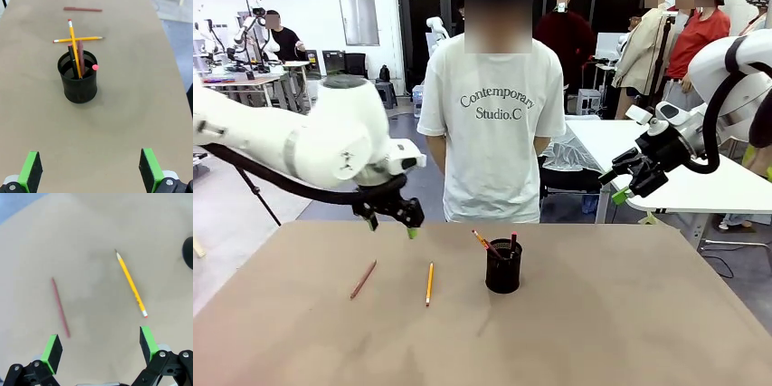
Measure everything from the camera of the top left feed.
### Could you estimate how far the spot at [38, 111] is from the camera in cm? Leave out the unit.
43.4

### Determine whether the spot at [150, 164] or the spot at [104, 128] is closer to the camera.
spot at [150, 164]

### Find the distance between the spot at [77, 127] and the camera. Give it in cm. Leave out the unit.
41.5

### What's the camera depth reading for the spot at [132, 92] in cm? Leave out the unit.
46.3

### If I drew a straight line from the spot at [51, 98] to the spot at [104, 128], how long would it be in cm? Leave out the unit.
14.9

